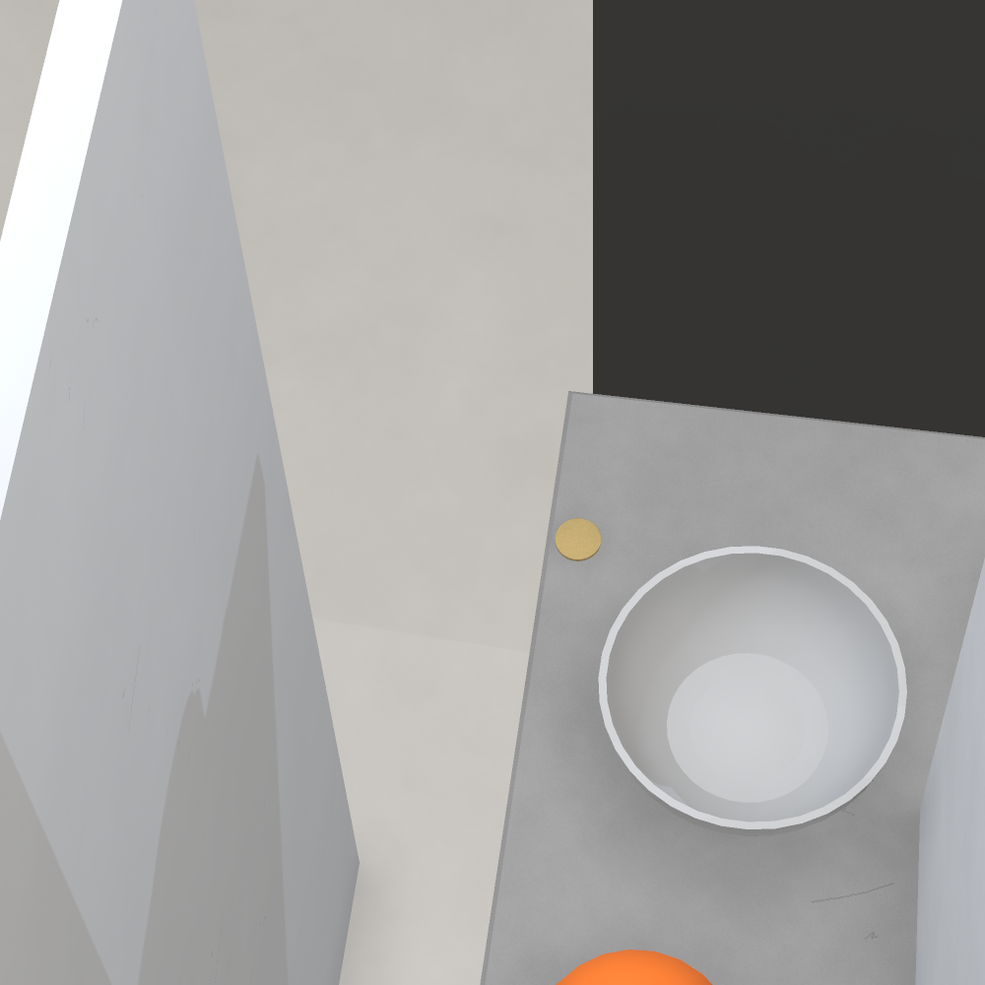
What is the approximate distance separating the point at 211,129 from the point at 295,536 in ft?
1.18

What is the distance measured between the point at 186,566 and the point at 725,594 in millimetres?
212

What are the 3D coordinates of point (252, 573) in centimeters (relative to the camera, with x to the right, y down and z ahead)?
(-10.6, 3.6, 138.9)

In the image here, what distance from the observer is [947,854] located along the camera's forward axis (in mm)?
1095

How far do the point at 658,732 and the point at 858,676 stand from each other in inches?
3.19

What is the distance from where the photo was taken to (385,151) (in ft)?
7.02

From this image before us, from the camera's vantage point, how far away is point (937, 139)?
4.579 ft

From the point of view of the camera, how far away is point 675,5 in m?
1.33

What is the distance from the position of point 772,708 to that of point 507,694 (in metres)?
0.72

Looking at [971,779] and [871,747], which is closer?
[971,779]

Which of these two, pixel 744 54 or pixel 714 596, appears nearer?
pixel 714 596

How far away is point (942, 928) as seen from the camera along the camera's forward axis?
1.10 m

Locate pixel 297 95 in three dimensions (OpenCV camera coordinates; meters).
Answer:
(-0.133, -0.273, 2.163)

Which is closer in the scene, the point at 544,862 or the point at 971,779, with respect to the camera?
the point at 971,779

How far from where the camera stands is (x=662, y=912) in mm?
1211

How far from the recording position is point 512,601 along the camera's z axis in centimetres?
198.8

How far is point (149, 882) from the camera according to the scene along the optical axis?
48.24 inches

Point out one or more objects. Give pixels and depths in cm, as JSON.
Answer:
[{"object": "coin", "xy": [577, 539], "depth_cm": 128.1}]
